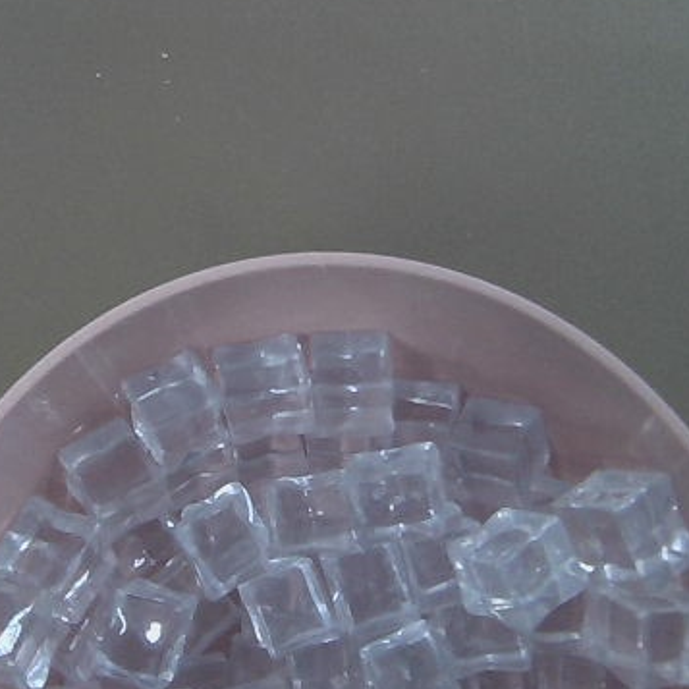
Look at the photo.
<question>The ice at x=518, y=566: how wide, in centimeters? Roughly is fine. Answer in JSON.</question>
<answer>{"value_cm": 3}</answer>
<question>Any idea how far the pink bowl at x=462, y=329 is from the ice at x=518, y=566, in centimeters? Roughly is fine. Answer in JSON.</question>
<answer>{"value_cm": 6}</answer>
